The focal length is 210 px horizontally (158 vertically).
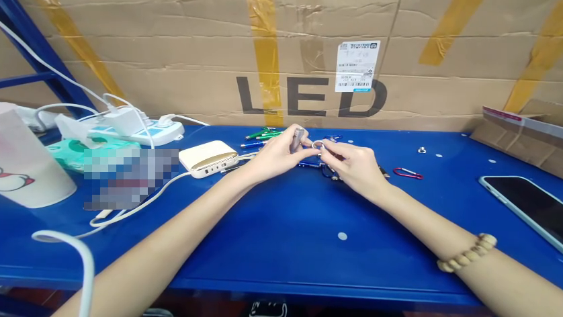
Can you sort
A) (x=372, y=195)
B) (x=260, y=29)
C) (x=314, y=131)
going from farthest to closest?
(x=314, y=131), (x=260, y=29), (x=372, y=195)

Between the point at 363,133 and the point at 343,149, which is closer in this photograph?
the point at 343,149

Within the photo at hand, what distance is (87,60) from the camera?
0.428 metres

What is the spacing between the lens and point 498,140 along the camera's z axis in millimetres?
395

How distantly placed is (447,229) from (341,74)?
1.207 feet

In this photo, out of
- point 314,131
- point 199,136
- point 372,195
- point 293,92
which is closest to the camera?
point 372,195

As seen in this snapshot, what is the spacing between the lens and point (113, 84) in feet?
1.578

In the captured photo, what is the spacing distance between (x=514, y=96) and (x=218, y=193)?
2.046 feet

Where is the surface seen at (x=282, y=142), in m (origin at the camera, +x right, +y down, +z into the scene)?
(0.002, -0.030, 0.284)

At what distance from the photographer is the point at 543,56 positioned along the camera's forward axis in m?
0.315

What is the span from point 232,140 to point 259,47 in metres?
0.341

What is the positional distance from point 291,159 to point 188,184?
7.48 inches

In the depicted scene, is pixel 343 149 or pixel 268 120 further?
pixel 268 120

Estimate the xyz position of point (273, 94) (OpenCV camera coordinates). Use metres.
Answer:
(-0.017, -0.192, 0.460)

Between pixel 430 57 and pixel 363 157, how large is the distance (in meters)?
0.307

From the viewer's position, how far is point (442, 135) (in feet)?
1.535

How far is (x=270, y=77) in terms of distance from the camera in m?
0.426

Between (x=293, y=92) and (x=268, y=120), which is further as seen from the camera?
(x=268, y=120)

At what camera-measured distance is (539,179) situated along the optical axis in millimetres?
339

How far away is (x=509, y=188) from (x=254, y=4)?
632 mm

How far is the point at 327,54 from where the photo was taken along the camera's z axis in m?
0.362

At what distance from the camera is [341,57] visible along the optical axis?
0.364m

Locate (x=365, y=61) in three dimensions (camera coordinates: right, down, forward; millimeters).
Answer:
(164, -248, 363)
